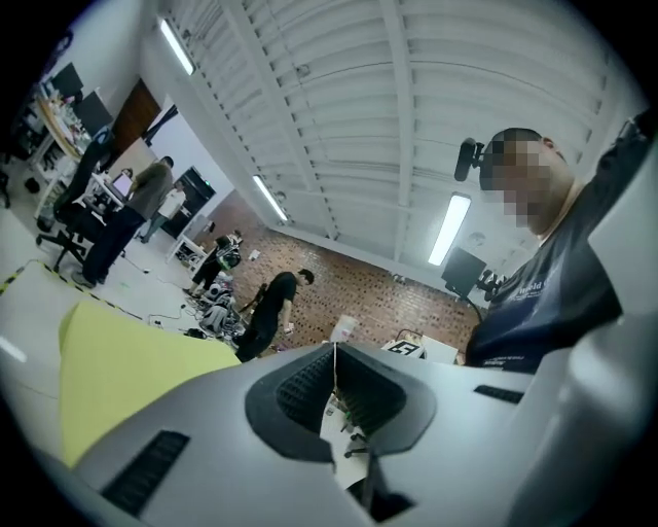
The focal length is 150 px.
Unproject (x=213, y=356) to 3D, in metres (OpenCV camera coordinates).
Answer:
(-0.475, 0.372, 0.478)

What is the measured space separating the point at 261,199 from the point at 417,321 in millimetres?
4418

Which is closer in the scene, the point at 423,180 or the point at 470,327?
the point at 423,180

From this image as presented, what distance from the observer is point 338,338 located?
2256 mm

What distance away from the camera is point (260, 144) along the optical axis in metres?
2.25

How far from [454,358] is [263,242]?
4.93 meters

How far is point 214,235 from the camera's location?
18.352 ft

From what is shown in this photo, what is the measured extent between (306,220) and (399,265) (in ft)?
8.17

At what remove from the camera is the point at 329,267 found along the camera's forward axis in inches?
128.31

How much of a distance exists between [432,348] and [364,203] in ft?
7.66

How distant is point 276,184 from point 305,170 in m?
1.30

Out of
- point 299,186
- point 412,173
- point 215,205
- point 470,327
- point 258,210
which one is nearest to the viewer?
point 412,173

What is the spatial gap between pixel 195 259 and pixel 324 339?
4.44m

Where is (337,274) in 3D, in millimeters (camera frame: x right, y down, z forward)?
(125, 207, 3113)

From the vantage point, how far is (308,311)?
113.09 inches

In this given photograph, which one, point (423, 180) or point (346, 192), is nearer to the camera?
point (423, 180)

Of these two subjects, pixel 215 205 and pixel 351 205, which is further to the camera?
pixel 215 205

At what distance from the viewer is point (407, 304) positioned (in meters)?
2.44

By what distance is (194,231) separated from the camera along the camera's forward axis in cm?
572.3

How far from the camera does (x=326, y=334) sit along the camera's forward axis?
101.13 inches

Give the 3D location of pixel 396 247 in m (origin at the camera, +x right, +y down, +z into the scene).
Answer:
(1.133, -0.290, 2.586)

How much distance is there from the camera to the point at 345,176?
2.12m

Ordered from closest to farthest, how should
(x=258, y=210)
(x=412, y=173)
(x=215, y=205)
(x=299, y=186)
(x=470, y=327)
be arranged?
(x=412, y=173) → (x=470, y=327) → (x=299, y=186) → (x=258, y=210) → (x=215, y=205)
